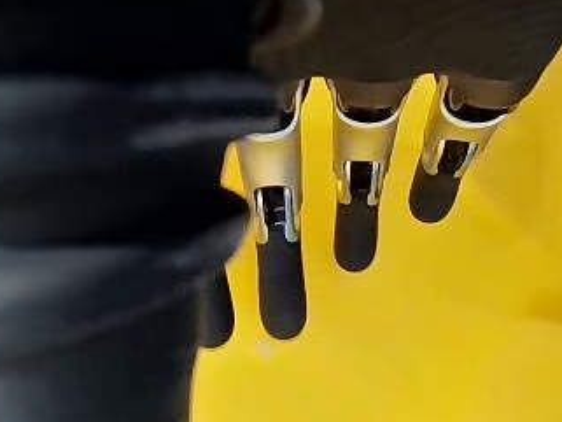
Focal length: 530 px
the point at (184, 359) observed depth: 6.2 centimeters
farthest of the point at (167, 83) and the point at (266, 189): the point at (266, 189)
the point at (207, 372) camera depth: 16.5 centimeters
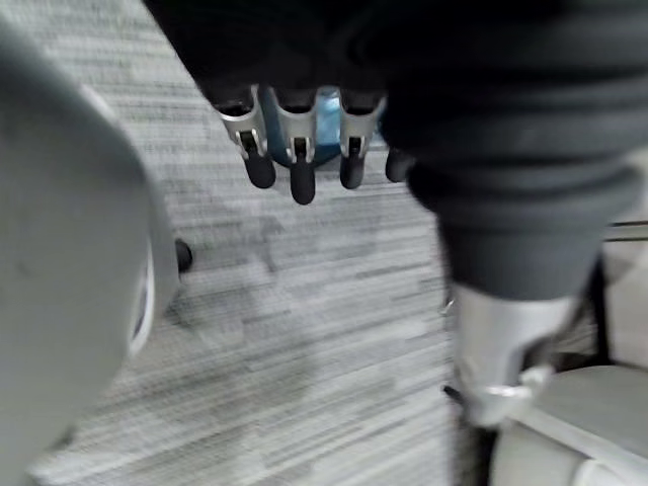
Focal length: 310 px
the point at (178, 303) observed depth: 52.1 centimeters
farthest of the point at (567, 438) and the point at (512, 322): the point at (567, 438)
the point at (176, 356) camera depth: 52.0 centimeters
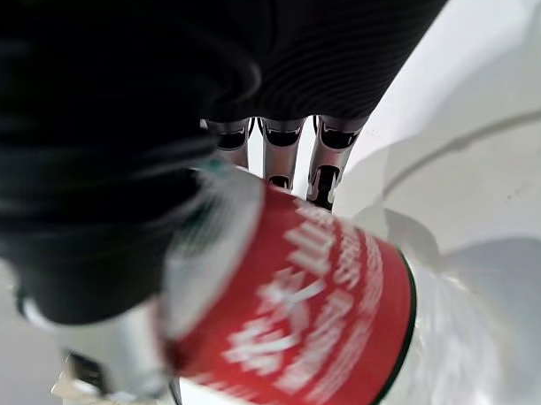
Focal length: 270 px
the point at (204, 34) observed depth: 4.2 centimeters
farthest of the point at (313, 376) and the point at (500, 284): the point at (500, 284)
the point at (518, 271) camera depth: 11.0 centimeters
